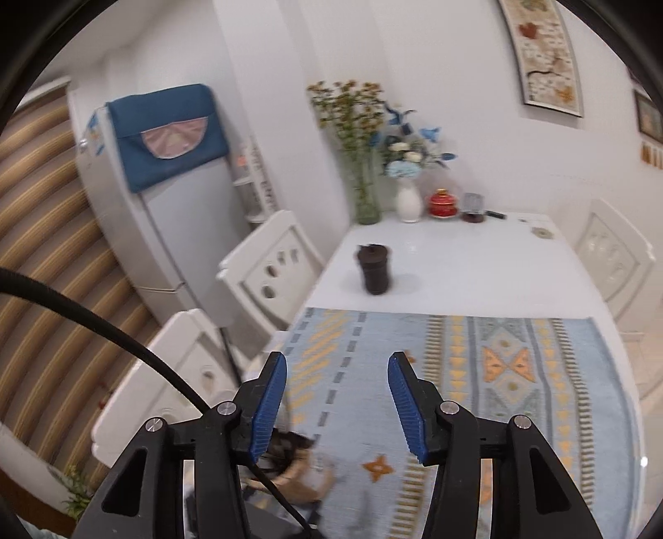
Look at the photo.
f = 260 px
**Question:** what is distance of pixel column 288, row 188 to the camera
**Answer:** roughly 84.8 cm

**Question:** From the viewpoint of this shot, is pixel column 160, row 258 under 30 cm away? Yes or no?
**Answer:** no

**Question:** Find the depth of pixel column 477, row 332.
**Answer:** roughly 43.3 cm

**Question:** What's the camera's distance to pixel column 271, row 345?
**Answer:** roughly 53.9 cm

**Question:** How much distance lies between pixel column 417, row 274 and pixel column 409, row 236, point to point?
**Answer:** roughly 21.9 cm

**Question:** Between pixel column 160, row 258 and pixel column 271, row 345, what's the distance?
**Answer:** roughly 61.8 cm

